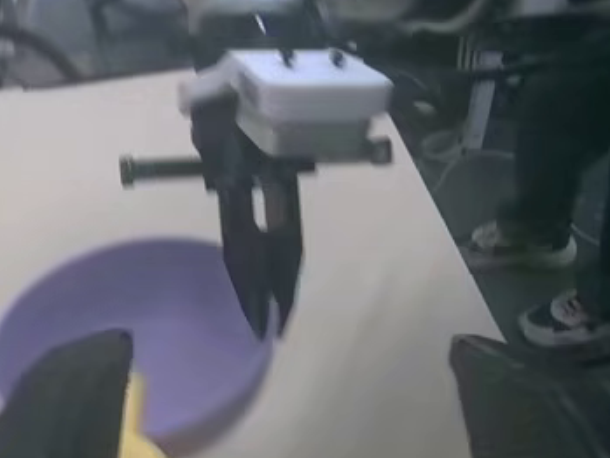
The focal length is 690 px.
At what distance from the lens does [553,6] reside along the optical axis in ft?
1.294

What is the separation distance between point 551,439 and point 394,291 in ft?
1.400

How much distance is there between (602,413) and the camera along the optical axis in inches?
2.86

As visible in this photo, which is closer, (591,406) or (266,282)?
(591,406)

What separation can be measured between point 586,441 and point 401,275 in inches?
17.49

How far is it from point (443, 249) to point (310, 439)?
200 millimetres

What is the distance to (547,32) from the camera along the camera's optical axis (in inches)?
16.24

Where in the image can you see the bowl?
(184,320)

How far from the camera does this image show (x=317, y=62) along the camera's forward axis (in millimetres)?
264

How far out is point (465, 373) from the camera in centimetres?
10.1

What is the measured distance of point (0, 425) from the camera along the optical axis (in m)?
0.069

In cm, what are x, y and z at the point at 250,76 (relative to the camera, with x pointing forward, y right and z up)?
(24.7, -1.9, 5.3)

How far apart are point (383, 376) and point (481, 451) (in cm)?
34.8

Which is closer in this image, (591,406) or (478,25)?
(591,406)

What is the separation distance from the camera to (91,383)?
7.7cm

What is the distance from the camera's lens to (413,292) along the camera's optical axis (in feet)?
1.630

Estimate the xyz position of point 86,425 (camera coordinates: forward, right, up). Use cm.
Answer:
(7.2, -2.4, -2.2)
